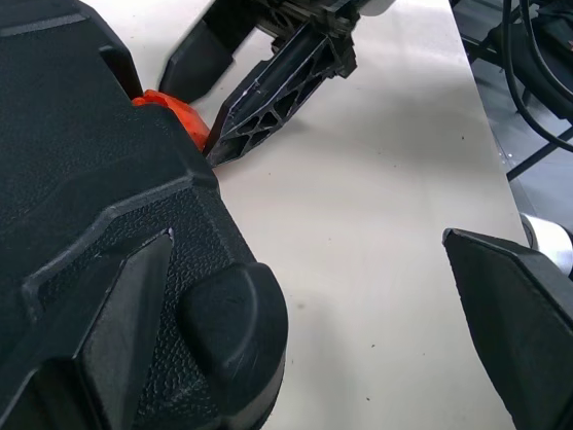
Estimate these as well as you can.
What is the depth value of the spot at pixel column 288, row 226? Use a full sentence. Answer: Measured from the camera, the spot at pixel column 288, row 226 is 0.183 meters away.
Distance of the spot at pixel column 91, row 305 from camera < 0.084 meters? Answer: yes
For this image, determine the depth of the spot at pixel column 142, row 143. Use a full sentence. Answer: The depth of the spot at pixel column 142, row 143 is 0.125 meters.
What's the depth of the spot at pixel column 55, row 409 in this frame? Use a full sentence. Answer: The distance between the lens and the spot at pixel column 55, row 409 is 0.056 meters.
